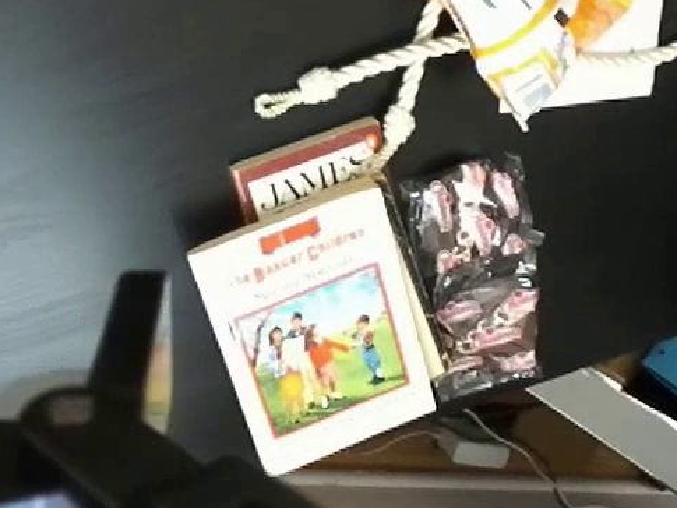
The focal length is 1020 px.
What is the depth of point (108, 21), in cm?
63.3
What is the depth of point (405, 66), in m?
0.690
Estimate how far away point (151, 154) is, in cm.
67.2
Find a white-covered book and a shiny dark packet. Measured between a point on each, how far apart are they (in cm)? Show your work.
White-covered book: pixel (325, 339), depth ≈ 71.2 cm
Shiny dark packet: pixel (472, 223), depth ≈ 73.8 cm
Difference in the image plane ≈ 13.4 cm
Depth difference = 73.8 - 71.2 = 2.6 cm
Straight-line distance = √(difference in the image plane² + depth difference²) = √(13.4² + 2.6²) = 13.6 cm
